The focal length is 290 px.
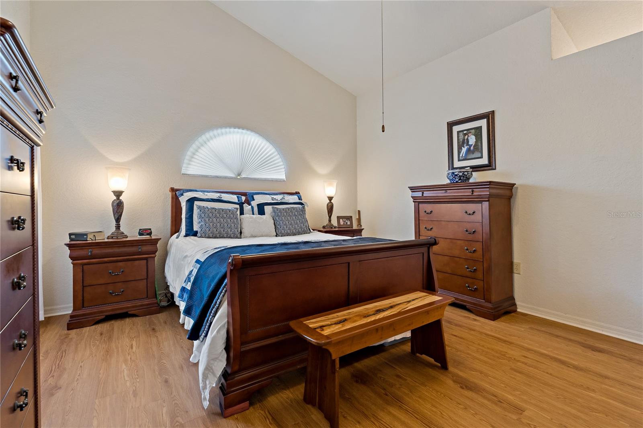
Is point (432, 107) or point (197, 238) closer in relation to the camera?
point (197, 238)

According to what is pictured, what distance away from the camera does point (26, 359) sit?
3.00ft

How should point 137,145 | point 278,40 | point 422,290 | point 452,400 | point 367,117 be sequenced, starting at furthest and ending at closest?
point 367,117
point 278,40
point 137,145
point 422,290
point 452,400

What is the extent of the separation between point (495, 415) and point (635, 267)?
5.94 ft

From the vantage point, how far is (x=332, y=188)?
4.16 m

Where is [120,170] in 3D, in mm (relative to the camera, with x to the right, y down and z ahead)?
(-1873, -409, 2750)

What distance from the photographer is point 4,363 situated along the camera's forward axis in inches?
28.6

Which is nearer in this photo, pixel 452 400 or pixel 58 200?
pixel 452 400

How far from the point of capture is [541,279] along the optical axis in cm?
267

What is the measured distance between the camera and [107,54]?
9.56 feet

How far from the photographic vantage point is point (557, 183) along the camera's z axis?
2.56 m

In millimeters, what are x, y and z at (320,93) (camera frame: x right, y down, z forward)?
(-15, -1803, 4395)

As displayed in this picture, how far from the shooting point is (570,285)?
98.5 inches

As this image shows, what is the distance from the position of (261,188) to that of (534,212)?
299 cm

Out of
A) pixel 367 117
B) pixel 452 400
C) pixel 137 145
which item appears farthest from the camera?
pixel 367 117

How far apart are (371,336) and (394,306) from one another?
0.98ft

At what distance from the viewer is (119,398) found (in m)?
1.53

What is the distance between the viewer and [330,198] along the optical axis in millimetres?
4230

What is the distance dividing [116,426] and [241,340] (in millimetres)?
641

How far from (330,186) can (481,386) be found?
2956 mm

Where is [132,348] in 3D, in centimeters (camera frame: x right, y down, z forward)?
(-134, 95, 209)

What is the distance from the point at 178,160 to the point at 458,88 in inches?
127

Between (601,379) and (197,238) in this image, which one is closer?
(601,379)
